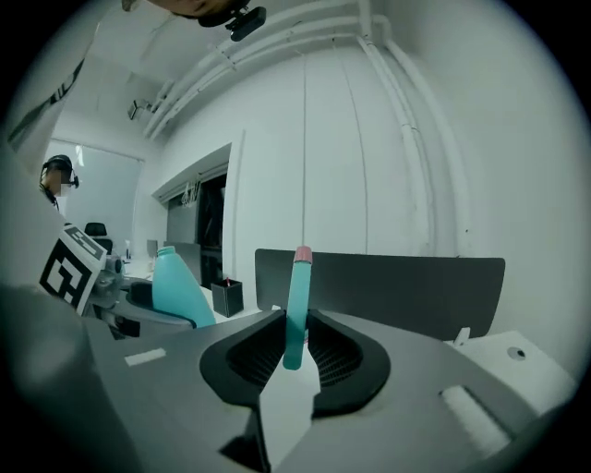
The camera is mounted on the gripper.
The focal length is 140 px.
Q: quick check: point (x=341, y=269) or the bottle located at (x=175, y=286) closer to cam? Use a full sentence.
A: Comparing how far point (x=341, y=269) and the bottle located at (x=175, y=286) are from the camera, the nearer is the bottle located at (x=175, y=286).
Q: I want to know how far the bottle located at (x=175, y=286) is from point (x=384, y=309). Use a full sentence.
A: In the real scene, the bottle located at (x=175, y=286) and point (x=384, y=309) are separated by 0.429 m, point to point.
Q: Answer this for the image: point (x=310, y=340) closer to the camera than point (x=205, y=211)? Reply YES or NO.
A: YES
